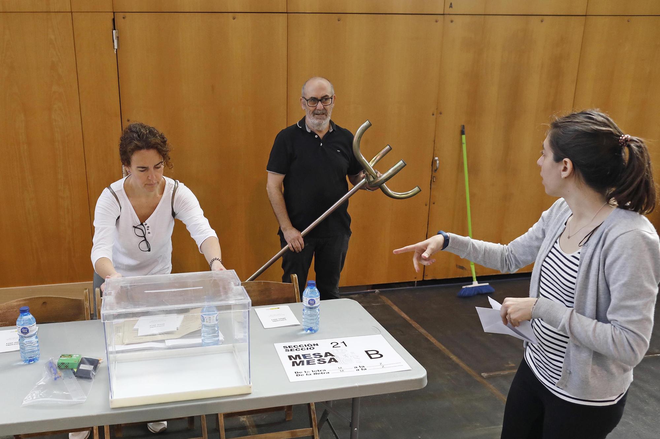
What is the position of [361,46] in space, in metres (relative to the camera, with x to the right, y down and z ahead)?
(0.24, -1.35, 3.65)

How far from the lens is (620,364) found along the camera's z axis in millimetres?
1355

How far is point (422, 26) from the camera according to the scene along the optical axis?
373cm

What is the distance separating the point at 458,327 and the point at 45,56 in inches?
138

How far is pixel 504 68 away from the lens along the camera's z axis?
3.96 metres

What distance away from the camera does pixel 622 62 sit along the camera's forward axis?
413cm

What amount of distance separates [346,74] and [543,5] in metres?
1.79

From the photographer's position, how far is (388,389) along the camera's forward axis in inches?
61.6

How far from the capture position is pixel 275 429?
236 cm

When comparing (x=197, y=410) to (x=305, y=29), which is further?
(x=305, y=29)

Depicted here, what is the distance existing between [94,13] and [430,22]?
8.12 ft

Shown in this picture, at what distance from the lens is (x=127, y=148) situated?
2148mm

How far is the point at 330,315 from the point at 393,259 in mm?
2211

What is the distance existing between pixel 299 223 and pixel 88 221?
165cm

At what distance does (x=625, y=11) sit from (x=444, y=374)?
3491mm

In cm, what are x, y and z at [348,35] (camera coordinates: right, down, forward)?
(14, -142, 361)

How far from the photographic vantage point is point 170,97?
3.41 metres

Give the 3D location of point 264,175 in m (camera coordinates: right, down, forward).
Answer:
(-0.51, -0.35, 3.69)

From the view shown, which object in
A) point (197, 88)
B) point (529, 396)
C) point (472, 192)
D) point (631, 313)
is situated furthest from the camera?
point (472, 192)

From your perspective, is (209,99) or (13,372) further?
(209,99)

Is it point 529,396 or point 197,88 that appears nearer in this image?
point 529,396

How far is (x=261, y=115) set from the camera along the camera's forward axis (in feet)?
11.8

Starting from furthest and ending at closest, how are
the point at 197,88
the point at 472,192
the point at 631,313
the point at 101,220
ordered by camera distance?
the point at 472,192
the point at 197,88
the point at 101,220
the point at 631,313
